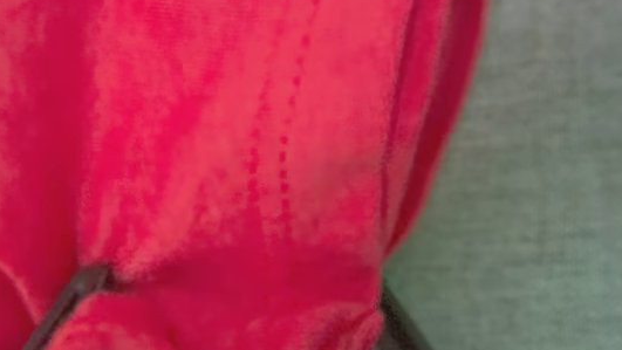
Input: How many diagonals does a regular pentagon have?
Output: Five
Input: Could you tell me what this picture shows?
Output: It is a close-up, slightly blurry view of bunched pinkish-red fabric with dark gripper tips at the bottom, against a grayish-green surface.
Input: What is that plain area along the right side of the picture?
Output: A grayish-green, fabric-like surface
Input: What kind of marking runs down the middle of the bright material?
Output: Dashed lines, like stitching
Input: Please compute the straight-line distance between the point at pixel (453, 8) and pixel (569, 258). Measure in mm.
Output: 39 mm
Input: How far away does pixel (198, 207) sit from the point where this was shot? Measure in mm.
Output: 84 mm
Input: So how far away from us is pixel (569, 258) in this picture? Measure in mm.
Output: 88 mm
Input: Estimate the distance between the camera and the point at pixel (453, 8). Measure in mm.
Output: 85 mm
